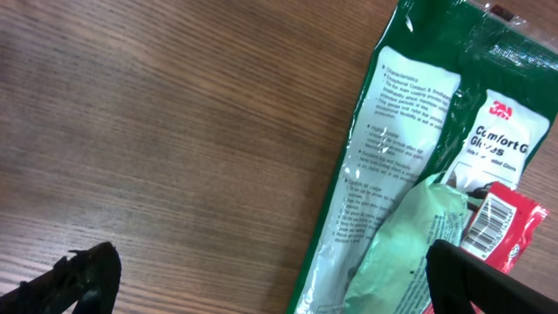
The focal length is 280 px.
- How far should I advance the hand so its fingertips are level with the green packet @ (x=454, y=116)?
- approximately 9.0 cm
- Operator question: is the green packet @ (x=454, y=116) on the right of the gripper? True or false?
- true
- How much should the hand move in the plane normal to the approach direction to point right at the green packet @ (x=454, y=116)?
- right: 10.5 cm and up: 2.1 cm
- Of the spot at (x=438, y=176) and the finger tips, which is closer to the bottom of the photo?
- the finger tips
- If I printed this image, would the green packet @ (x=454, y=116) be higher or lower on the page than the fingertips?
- higher
